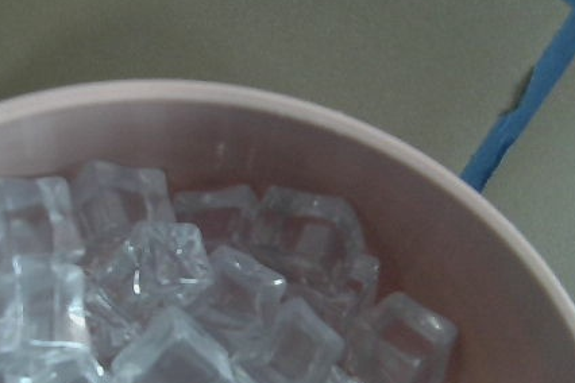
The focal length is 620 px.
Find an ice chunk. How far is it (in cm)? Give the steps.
Position in the image: (223, 212)
Endpoints: (213, 190), (220, 244)
Span in the image = √((220 - 213)² + (244 - 190)²) = 54 px
True span ≈ 1.6 cm
Depth = focal length · true span / span in the image = 620 · 1.6 / 54 = 18.4 cm
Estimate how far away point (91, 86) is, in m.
0.111
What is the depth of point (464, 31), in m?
0.209
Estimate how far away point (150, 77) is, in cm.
20.4
